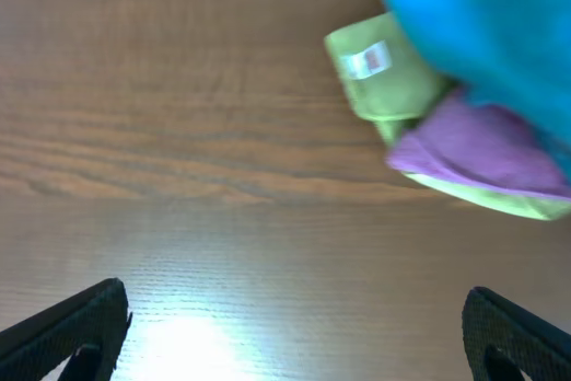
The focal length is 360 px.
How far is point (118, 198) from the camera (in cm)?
29.4
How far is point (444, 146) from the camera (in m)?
0.255
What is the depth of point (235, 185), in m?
0.291
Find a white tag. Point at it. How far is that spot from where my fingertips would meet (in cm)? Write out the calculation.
Where the fingertips would meet: at (292, 312), depth ≈ 9.5 cm
White tag: at (368, 62), depth ≈ 27.1 cm
Ahead = object depth - fingertip depth = 27.1 - 9.5 = 17.6 cm
Right of the fingertips ≈ 5.7 cm
Down from the fingertips ≈ -12.6 cm
Straight-line distance = sqrt(ahead^2 + right^2 + down^2) = sqrt(17.6^2 + 5.7^2 + (-12.6)^2) = 22.4 cm
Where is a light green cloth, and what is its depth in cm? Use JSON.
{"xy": [392, 96], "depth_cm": 27.2}
